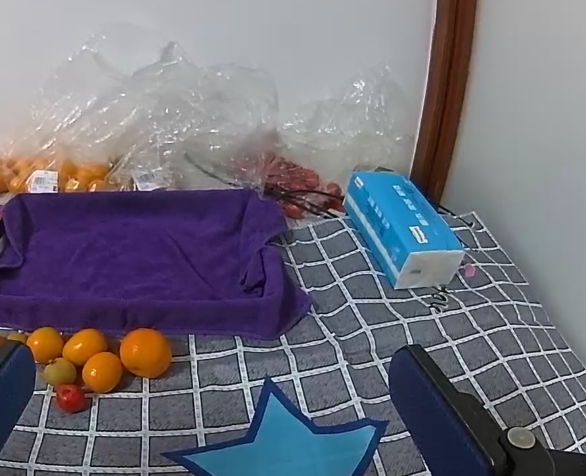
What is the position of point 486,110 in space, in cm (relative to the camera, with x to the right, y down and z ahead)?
(32.1, -19.7, 60.3)

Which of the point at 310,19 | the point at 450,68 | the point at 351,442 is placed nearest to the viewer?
the point at 351,442

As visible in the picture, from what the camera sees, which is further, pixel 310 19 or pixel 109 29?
pixel 310 19

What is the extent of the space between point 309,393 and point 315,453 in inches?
2.27

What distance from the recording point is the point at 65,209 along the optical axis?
0.479 meters

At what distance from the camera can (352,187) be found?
20.57 inches

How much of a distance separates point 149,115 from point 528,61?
0.546 m

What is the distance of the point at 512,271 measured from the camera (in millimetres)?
526

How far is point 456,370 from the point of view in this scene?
36.2cm

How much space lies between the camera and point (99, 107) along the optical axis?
526 mm

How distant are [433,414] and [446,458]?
0.012 m

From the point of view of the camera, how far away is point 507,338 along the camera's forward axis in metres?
0.393

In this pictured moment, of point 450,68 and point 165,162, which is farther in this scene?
point 450,68

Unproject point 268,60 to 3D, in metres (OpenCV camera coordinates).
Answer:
(-0.030, -0.273, 0.606)

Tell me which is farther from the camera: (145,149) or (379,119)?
(379,119)

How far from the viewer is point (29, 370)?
9.1cm

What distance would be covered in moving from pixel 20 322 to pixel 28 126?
32.1 cm

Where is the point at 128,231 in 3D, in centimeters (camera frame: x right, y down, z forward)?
(-19.9, -0.8, 48.3)

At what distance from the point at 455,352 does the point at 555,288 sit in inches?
9.15

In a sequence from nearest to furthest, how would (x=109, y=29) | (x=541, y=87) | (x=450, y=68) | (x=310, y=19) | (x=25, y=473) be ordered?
1. (x=25, y=473)
2. (x=541, y=87)
3. (x=109, y=29)
4. (x=310, y=19)
5. (x=450, y=68)

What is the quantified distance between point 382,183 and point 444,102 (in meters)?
0.287

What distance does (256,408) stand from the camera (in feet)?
1.037

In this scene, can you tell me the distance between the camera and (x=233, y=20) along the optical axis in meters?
0.557
